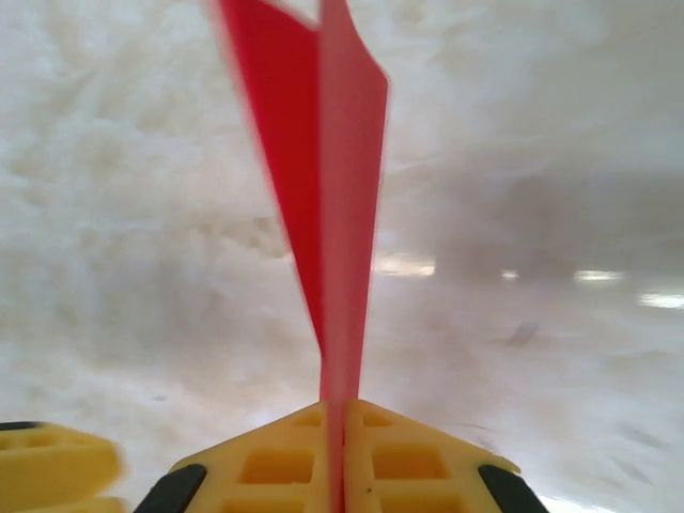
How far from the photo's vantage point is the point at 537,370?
0.16 meters

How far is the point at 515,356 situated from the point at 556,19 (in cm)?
12.9

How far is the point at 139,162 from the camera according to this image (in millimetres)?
239

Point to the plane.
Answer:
[331, 214]

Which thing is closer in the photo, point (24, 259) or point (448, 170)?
point (448, 170)

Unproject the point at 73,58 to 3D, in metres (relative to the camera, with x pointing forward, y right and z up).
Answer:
(0.260, -0.169, 0.127)

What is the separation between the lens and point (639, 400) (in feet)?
0.49

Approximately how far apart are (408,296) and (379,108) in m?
0.09

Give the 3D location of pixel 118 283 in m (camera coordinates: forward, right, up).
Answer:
(0.248, -0.133, -0.013)

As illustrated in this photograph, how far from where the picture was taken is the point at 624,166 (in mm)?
149

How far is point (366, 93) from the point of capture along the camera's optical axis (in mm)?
188

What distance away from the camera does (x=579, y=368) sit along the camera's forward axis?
0.510 ft

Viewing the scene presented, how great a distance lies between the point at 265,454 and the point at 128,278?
20.9 centimetres

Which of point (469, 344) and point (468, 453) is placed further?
point (469, 344)

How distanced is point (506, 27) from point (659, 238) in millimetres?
98

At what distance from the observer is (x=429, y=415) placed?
17.8cm

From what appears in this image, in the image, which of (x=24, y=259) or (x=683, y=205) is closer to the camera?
(x=683, y=205)

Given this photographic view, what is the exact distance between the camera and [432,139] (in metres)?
0.18
